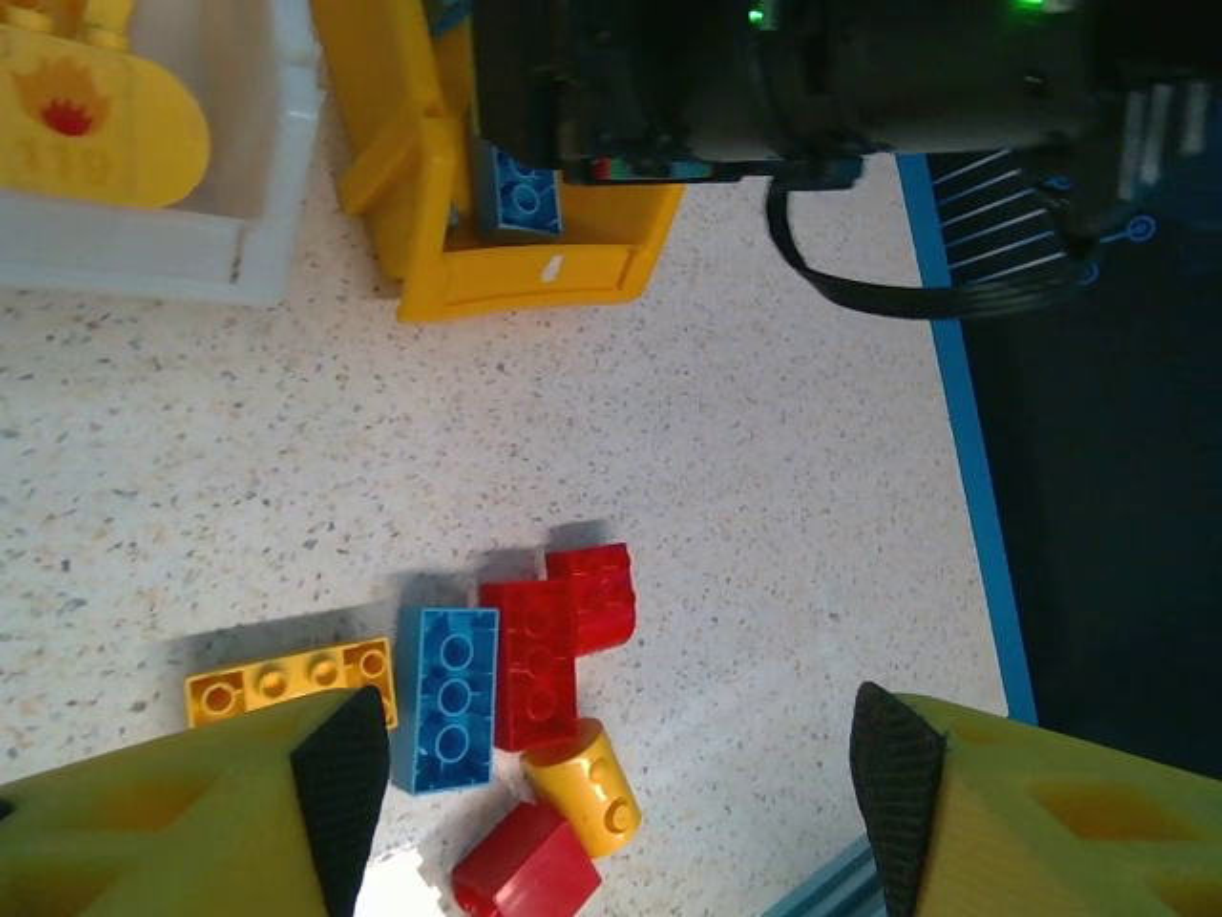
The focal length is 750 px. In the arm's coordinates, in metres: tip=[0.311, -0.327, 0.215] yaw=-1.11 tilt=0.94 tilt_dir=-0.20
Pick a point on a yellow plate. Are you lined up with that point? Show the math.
Yellow plate: at (285, 682)
Where the gripper would land, going straight down: (245, 663)
Gap right in the picture ≈ 0.012 m
Gap up in the picture ≈ -0.006 m
Picture right, in the arm's axes = (cos(yaw), sin(yaw)) = (cos(-1.11), sin(-1.11)) = (0.445, -0.896)
Picture up, in the arm's axes = (-sin(yaw), cos(yaw)) = (0.896, 0.445)
Move = gap right × picture right + gap up × picture up = 0.012 × (0.445, -0.896) + (-0.006) × (0.896, 0.445) = (0.000, -0.013) m
New position = tip + move = (0.311, -0.327) + (0.000, -0.013) = (0.311, -0.340) m
Distance to move = √(0.000² + (-0.013)²) = 0.013 m
Lined up (within 0.02 m)? 0.013 < 0.02, so yes
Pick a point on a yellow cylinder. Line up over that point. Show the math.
Yellow cylinder: at (589, 786)
Where the gripper would land, going straight down: (245, 663)
Gap right in the picture ≈ 0.128 m
Gap up in the picture ≈ -0.049 m
Picture right, in the arm's axes = (cos(yaw), sin(yaw)) = (cos(-1.11), sin(-1.11)) = (0.445, -0.896)
Picture up, in the arm's axes = (-sin(yaw), cos(yaw)) = (0.896, 0.445)
Move = gap right × picture right + gap up × picture up = 0.128 × (0.445, -0.896) + (-0.049) × (0.896, 0.445) = (0.013, -0.136) m
New position = tip + move = (0.311, -0.327) + (0.013, -0.136) = (0.324, -0.463) m
Distance to move = √(0.013² + (-0.136)²) = 0.137 m
Lined up to begin with (within 0.02 m)? 0.137 ≥ 0.02, so no
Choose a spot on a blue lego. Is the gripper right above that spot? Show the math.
Blue lego: at (455, 698)
Where the gripper would land, going straight down: (245, 663)
Gap right in the picture ≈ 0.072 m
Gap up in the picture ≈ -0.014 m
Picture right, in the arm's axes = (cos(yaw), sin(yaw)) = (cos(-1.11), sin(-1.11)) = (0.445, -0.896)
Picture up, in the arm's axes = (-sin(yaw), cos(yaw)) = (0.896, 0.445)
Move = gap right × picture right + gap up × picture up = 0.072 × (0.445, -0.896) + (-0.014) × (0.896, 0.445) = (0.019, -0.071) m
New position = tip + move = (0.311, -0.327) + (0.019, -0.071) = (0.330, -0.398) m
Distance to move = √(0.019² + (-0.071)²) = 0.073 m
Lined up (within 0.02 m)? 0.073 ≥ 0.02, so no
